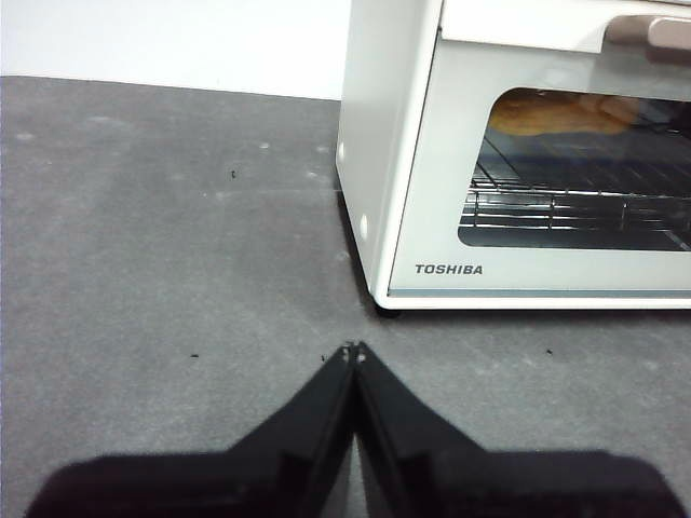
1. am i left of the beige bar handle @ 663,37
Yes
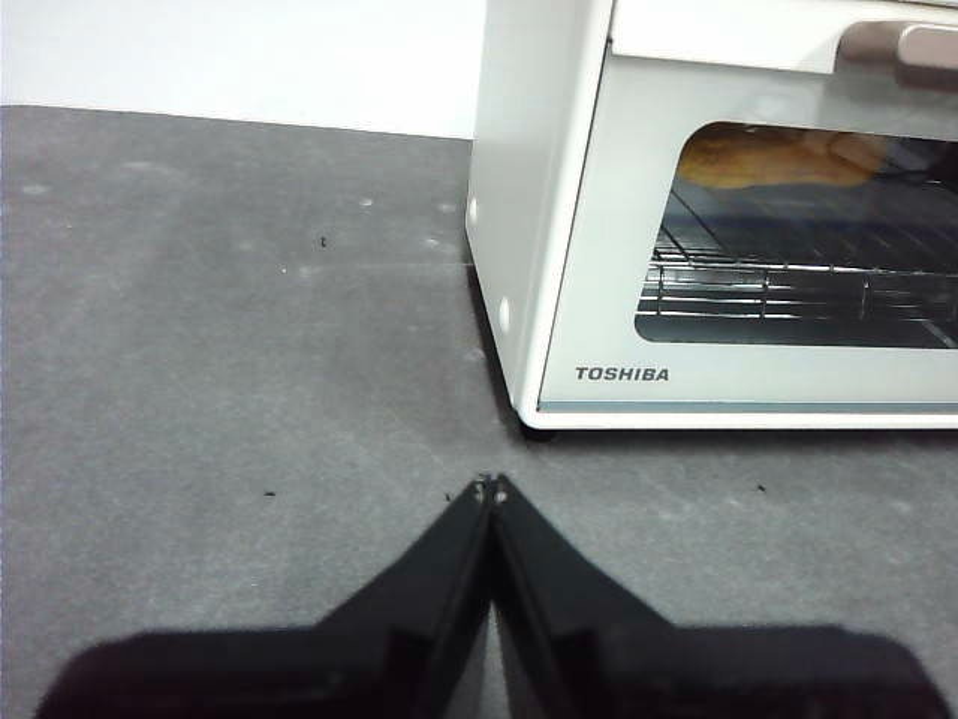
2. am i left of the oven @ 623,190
Yes
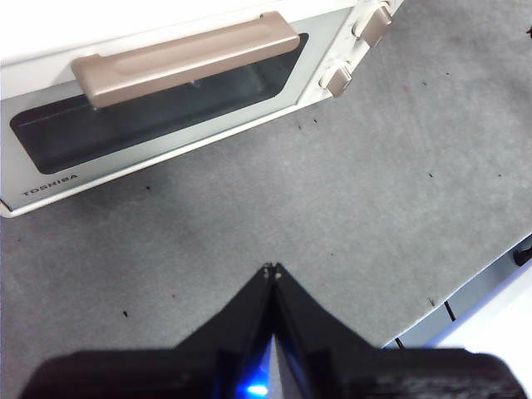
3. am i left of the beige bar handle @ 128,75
No
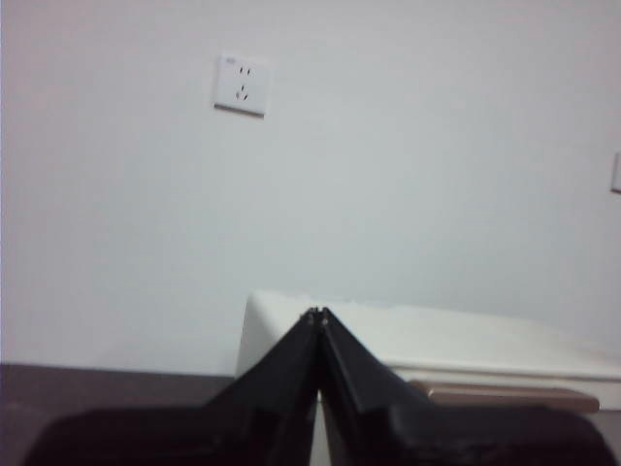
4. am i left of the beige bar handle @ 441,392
Yes
